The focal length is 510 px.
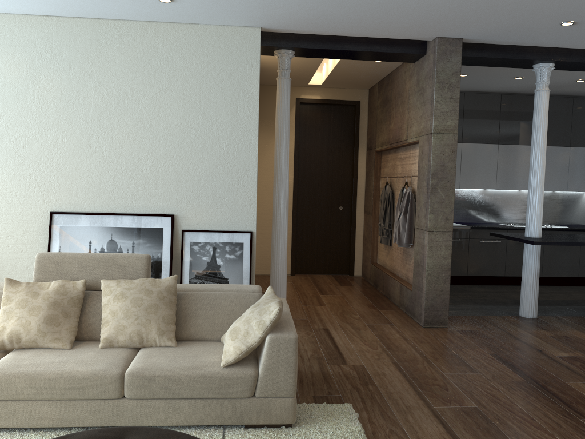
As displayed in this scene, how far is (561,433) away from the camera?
3099 mm

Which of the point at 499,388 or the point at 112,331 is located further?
the point at 499,388

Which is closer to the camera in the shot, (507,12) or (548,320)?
(507,12)

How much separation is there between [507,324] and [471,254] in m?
2.24

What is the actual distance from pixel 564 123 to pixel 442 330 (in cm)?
480

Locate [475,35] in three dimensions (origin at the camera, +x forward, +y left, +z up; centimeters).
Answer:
(503, -182, 183)

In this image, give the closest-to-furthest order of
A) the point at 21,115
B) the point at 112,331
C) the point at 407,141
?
the point at 112,331 < the point at 21,115 < the point at 407,141

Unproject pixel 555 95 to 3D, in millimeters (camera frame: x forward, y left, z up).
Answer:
(8050, -4180, 1965)

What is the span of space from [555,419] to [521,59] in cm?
386

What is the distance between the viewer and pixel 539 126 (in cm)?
574

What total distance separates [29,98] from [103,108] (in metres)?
0.69

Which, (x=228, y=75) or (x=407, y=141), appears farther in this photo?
(x=407, y=141)

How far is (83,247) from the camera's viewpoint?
4.91 m

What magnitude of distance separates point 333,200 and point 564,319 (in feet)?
12.2

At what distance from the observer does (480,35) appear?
5046mm

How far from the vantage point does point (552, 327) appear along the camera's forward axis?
5.48 meters

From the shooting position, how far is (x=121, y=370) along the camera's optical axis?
294cm

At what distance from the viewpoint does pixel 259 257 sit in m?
8.08

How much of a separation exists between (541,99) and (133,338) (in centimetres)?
502

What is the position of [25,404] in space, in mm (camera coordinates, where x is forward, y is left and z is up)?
(2870, 1513, -1050)

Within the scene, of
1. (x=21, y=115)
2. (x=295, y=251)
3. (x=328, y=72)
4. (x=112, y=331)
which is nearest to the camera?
(x=112, y=331)

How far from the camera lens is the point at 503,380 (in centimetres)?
392

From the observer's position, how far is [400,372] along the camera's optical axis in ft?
13.2
